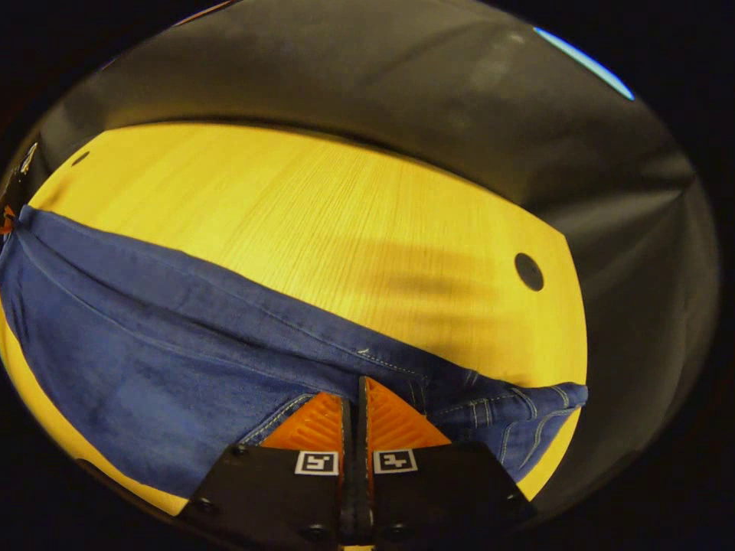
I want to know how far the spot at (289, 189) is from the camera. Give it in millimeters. I'd estimate 195mm.
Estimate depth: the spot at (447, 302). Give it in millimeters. It's about 188mm away.
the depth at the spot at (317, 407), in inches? Close to 4.0in.
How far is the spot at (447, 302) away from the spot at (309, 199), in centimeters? Best guess: 15.0cm.
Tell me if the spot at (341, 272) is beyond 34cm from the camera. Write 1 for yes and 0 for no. 0
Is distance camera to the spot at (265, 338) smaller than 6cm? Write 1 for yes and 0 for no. 0
